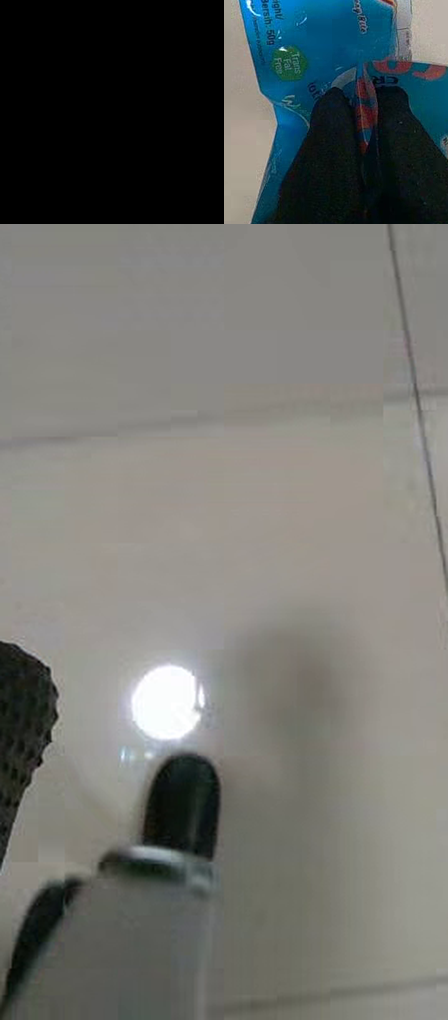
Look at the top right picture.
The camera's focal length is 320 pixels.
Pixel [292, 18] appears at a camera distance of 0.106 m.
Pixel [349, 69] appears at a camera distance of 0.107 m.
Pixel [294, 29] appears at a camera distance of 0.107 m.
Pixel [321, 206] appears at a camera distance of 0.059 m.
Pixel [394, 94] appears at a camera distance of 0.084 m.
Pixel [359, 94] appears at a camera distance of 0.085 m.
